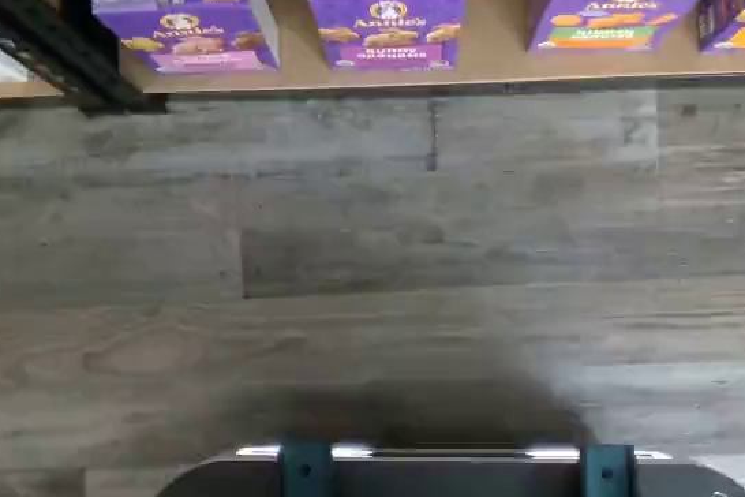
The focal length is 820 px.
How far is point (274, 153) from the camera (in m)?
0.994
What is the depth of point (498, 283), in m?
0.984
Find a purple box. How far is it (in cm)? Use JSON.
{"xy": [184, 34], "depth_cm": 78.6}
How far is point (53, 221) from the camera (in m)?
1.001
